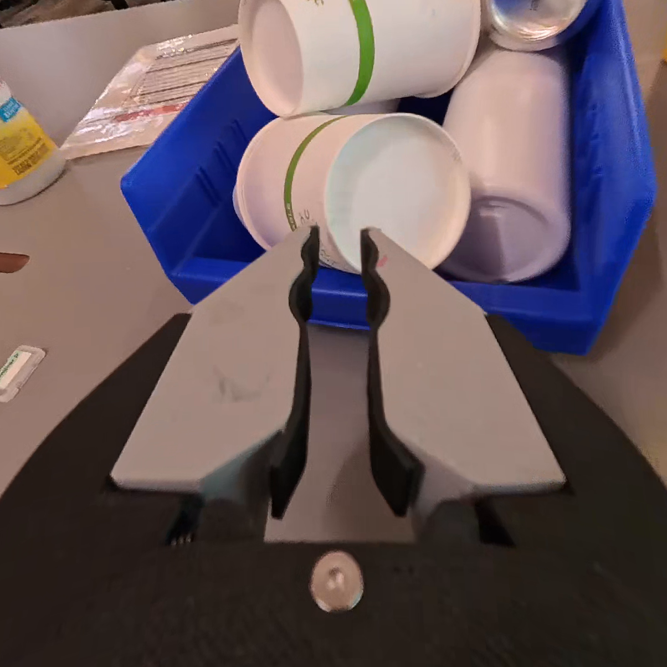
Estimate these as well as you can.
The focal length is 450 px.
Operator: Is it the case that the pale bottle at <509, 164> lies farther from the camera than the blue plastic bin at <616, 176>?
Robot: yep
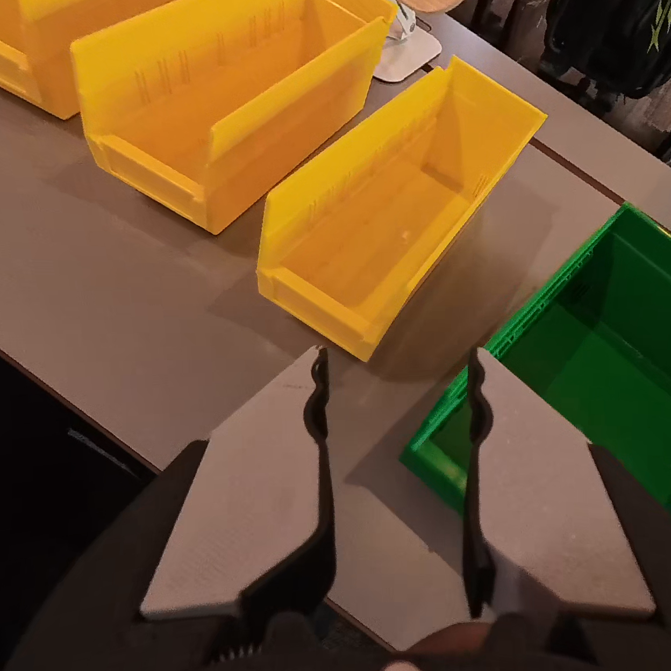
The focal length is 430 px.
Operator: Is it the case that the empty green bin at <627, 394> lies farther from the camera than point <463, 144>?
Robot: nope
